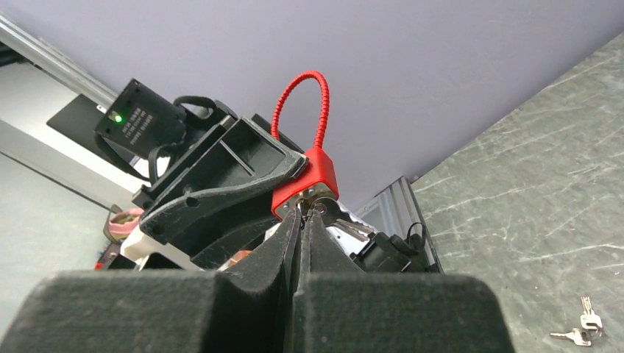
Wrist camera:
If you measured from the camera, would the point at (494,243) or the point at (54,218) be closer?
The point at (494,243)
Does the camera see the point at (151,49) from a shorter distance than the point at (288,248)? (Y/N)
N
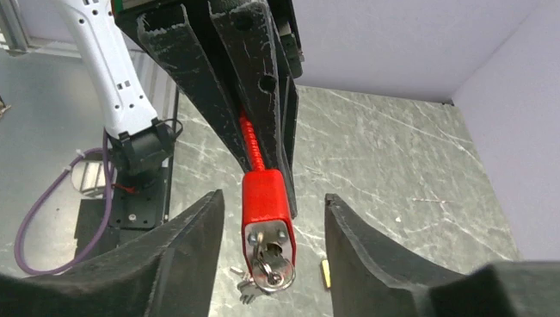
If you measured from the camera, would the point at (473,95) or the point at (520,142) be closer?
The point at (520,142)
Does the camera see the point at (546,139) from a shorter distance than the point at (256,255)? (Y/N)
N
